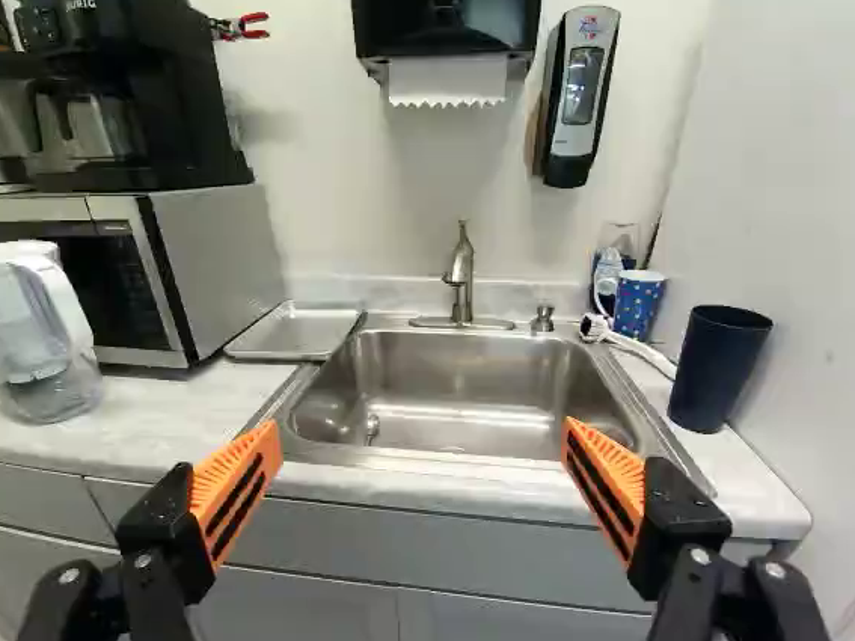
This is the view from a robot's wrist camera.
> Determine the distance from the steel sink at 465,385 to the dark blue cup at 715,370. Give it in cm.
approx. 49.8 centimeters
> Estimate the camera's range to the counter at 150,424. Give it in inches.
approx. 21.7 inches
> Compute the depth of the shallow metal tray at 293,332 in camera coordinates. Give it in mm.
approx. 835 millimeters
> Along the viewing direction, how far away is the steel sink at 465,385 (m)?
approx. 0.878 meters
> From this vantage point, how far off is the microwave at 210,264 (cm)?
approx. 67.6 centimeters
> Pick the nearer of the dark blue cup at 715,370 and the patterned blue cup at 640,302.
the dark blue cup
